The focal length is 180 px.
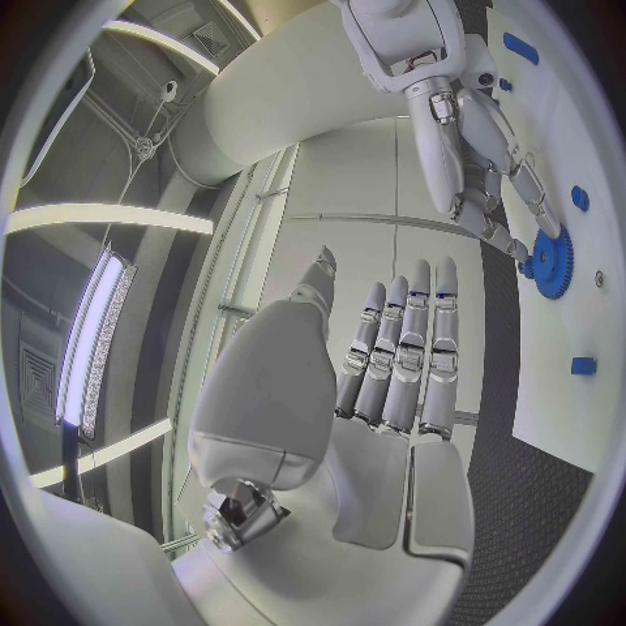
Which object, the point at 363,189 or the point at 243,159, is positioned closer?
the point at 363,189

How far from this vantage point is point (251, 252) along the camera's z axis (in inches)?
66.43

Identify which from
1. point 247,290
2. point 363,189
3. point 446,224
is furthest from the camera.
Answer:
point 247,290

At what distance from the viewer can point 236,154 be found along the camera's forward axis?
1167 mm

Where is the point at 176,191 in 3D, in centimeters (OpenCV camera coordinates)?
(-136.0, -97.7, 125.8)

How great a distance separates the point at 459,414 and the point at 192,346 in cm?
199.6

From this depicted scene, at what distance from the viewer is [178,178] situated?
1.221 metres

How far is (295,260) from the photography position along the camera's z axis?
1.101 m

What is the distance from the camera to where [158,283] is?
127.3 centimetres

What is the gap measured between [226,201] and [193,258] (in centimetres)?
54.7

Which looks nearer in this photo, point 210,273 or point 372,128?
point 372,128

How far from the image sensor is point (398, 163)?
3.014 ft

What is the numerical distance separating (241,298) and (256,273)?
0.241 metres

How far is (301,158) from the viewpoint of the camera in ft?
4.097

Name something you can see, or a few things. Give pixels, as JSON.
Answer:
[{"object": "gear", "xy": [551, 261]}]

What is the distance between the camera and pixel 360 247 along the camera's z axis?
0.941 meters

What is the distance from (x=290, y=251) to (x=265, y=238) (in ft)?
2.209

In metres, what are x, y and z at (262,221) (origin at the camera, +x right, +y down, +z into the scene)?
(-0.549, -0.790, 1.707)
